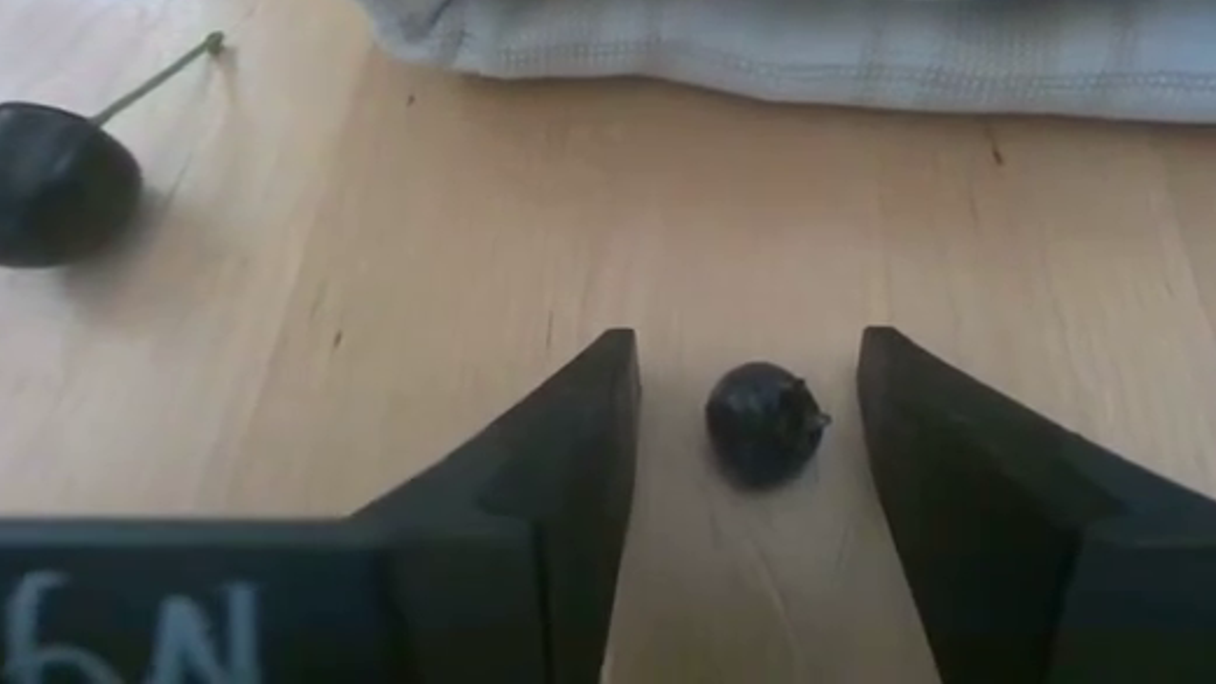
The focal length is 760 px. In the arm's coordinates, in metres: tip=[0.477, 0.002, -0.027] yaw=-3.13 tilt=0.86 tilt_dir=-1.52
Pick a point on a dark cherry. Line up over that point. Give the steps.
Dark cherry: at (769, 419)
Going straight down, the gripper lands at: (745, 392)
Error right in the image ≈ 0.003 m
Error up in the image ≈ -0.005 m
Image right, in the arm's axes = (cos(yaw), sin(yaw)) = (cos(-3.13), sin(-3.13)) = (-1.000, -0.012)
Image up, in the arm's axes = (-sin(yaw), cos(yaw)) = (0.012, -1.000)
Move = error right * image right + error up * image up = 0.003 * (-1.000, -0.012) + (-0.005) * (0.012, -1.000) = (-0.003, 0.005) m
New position = tip + move = (0.477, 0.002) + (-0.003, 0.005) = (0.474, 0.007) m
Length of the move = sqrt((-0.003)^2 + 0.005^2) = 0.006 m
Lined up before the move (within 0.02 m)? 0.006 < 0.02, so yes
